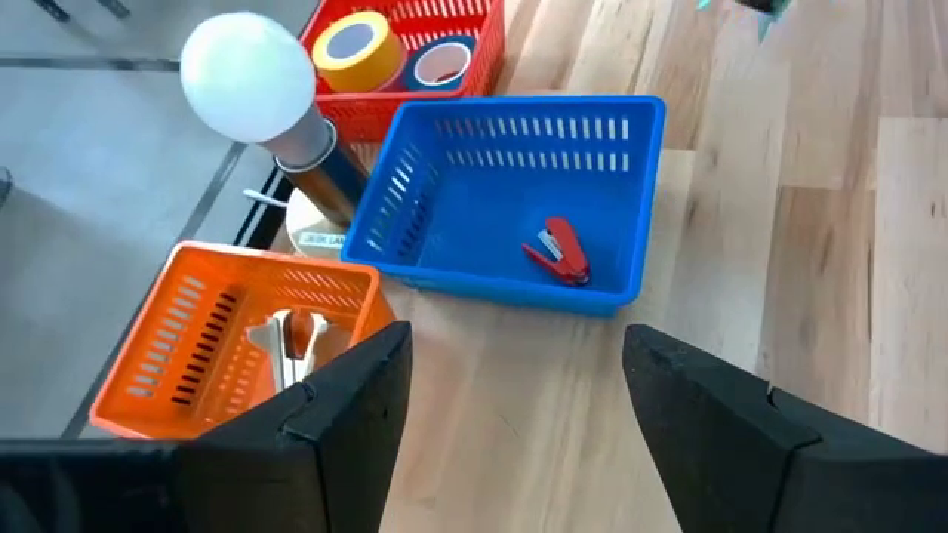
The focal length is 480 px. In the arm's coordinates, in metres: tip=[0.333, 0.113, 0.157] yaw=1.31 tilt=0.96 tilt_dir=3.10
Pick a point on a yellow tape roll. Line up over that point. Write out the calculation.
Yellow tape roll: pixel (353, 46)
Where the gripper would land: (593, 475)
Error right in the picture: about -0.124 m
Error up in the picture: about 0.281 m
Picture right, in the arm's axes = (cos(yaw), sin(yaw)) = (cos(1.31), sin(1.31)) = (0.258, 0.966)
Picture up, in the arm's axes = (-sin(yaw), cos(yaw)) = (-0.966, 0.258)
Move = error right * picture right + error up * picture up = -0.124 * (0.258, 0.966) + 0.281 * (-0.966, 0.258) = (-0.303, -0.047) m
New position = tip + move = (0.333, 0.113) + (-0.303, -0.047) = (0.030, 0.066) m
Distance to move = sqrt((-0.303)^2 + (-0.047)^2) = 0.307 m
Lined up to begin with (within 0.02 m)? 0.307 >= 0.02, so no
